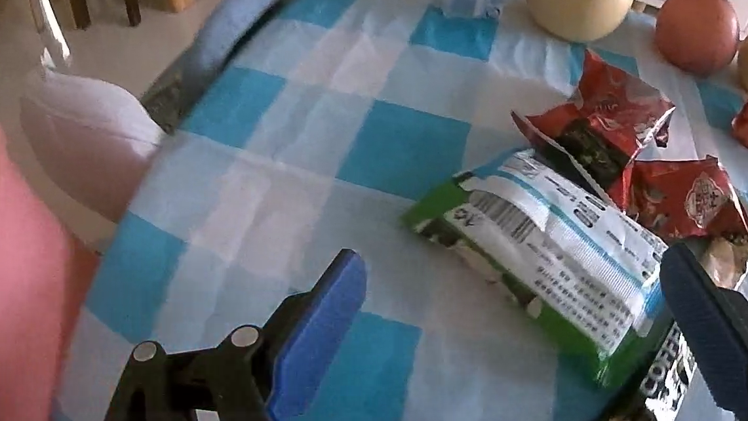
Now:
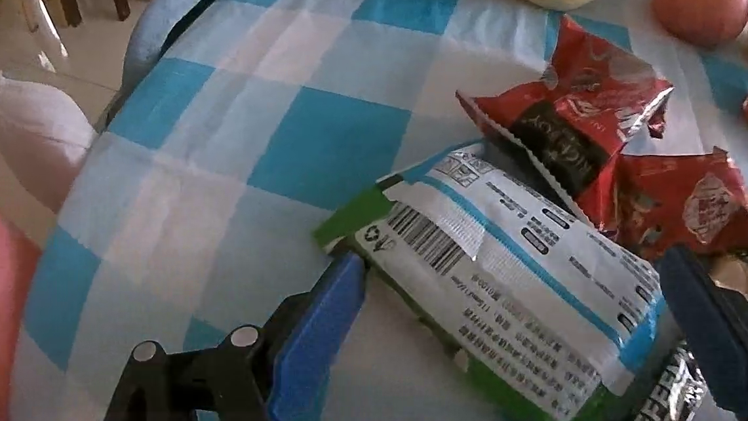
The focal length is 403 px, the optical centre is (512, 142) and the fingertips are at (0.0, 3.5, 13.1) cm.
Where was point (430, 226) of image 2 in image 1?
[509, 206]
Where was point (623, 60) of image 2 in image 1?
[636, 85]
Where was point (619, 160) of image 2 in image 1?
[635, 164]
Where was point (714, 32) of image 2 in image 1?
[707, 62]
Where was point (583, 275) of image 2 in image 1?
[617, 244]
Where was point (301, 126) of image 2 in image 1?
[378, 132]
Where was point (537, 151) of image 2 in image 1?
[576, 156]
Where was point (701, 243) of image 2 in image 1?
[699, 227]
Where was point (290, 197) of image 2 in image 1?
[377, 189]
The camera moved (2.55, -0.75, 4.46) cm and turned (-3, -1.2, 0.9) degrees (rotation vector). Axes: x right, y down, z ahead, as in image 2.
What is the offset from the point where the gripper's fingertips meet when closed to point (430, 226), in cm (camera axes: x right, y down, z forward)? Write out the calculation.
Match in image 1: (509, 206)
Lens distortion: small
Corrected for the turn = (509, 206) rotated by (3, 1.2, -0.9) degrees = (518, 185)
Parallax in x = 518 - 430 = 88 px
Pixels from centre = 518 - 512 = 6 px
Depth = (focal length · move right - pixels from centre · move ahead) / parallax = (403 · 2.55 - 6 · 4.46) / 88 = (1027.65 - 26.76) / 88 = 1000.89 / 88 = 11.4 cm
Right of the camera = (x - centre x) · depth / focal length = (430 - 512) · 11.4 / 403 = -2.3 cm
Down from the camera = (y - centre y) · depth / focal length = (226 - 142) · 11.4 / 403 = 2.4 cm
Offset = (right, down, depth) - fingertips = (-2.3, 2.4, 11.4) - (0.0, 3.5, 13.1) = (-2.3, -1.1, -1.7) cm
Between the fingers? maybe
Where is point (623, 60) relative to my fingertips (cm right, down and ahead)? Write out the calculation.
Match in image 1: (636, 85)
Lens distortion: too large to triangulate
Depth by eye ≈ 16.6 cm
Right of the camera ≈ 4.7 cm
Down from the camera ≈ -3.5 cm
Offset = (right, down, depth) - fingertips = (4.7, -3.5, 16.6) - (0.0, 3.5, 13.1) = (4.7, -7.0, 3.5) cm
Between the fingers? no
